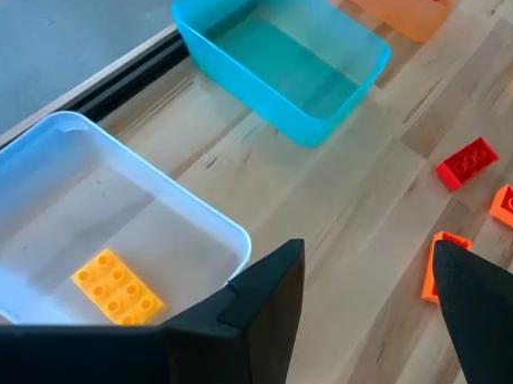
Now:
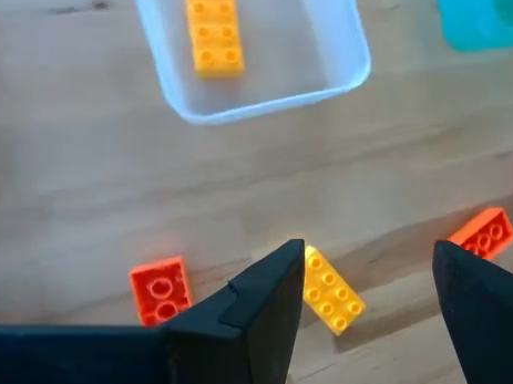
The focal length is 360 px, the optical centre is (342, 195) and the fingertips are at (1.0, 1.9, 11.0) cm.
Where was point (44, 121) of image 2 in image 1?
out of view
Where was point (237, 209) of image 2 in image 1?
out of view
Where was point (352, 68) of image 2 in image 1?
[239, 238]
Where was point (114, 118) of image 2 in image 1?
out of view
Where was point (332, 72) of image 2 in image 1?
[232, 245]
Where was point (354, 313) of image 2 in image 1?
out of view
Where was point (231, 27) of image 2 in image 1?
[132, 284]
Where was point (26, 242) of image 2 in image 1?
out of view
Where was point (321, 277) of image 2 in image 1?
out of view
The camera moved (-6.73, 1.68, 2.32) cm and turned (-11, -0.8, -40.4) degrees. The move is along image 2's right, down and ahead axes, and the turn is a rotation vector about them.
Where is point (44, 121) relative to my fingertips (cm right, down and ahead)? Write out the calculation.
In image 1: out of view, so can't triangulate
Depth by eye ≈ 23.1 cm
Right of the camera ≈ -19.4 cm
Down from the camera ≈ -4.9 cm
Offset = (right, down, depth) - fingertips = (-19.4, -4.9, 23.1) - (1.0, 1.9, 11.0) = (-20.4, -6.8, 12.1) cm
If I closed now, would that point be between the fingertips? no
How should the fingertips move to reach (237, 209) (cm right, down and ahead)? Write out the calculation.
In image 1: out of view, so can't triangulate
Depth by eye ≈ 27.1 cm
Right of the camera = (x - centre x) · depth / focal length = (237 - 342) · 27.1 / 360 = -7.9 cm
Down from the camera = (y - centre y) · depth / focal length = (209 - 195) · 27.1 / 360 = 1.1 cm
Offset = (right, down, depth) - fingertips = (-7.9, 1.1, 27.1) - (1.0, 1.9, 11.0) = (-8.9, -0.8, 16.1) cm
If I closed now, would that point be between the fingertips? no
